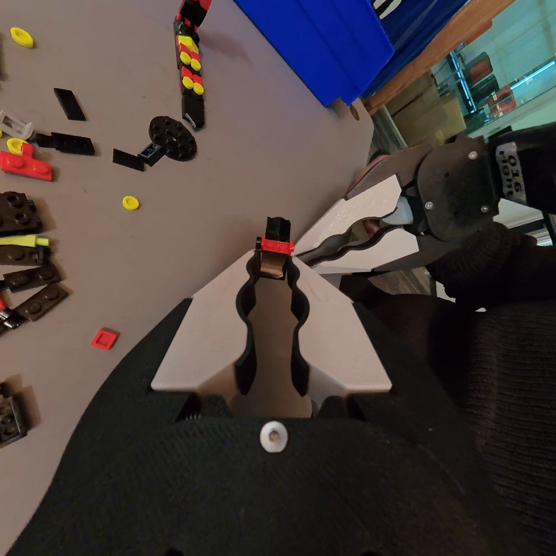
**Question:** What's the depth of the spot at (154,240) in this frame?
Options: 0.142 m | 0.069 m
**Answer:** 0.142 m

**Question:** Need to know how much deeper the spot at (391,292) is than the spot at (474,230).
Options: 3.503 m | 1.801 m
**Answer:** 1.801 m

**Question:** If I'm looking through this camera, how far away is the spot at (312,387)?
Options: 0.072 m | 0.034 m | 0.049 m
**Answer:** 0.072 m

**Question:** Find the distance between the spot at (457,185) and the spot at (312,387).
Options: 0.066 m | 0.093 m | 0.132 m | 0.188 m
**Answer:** 0.188 m

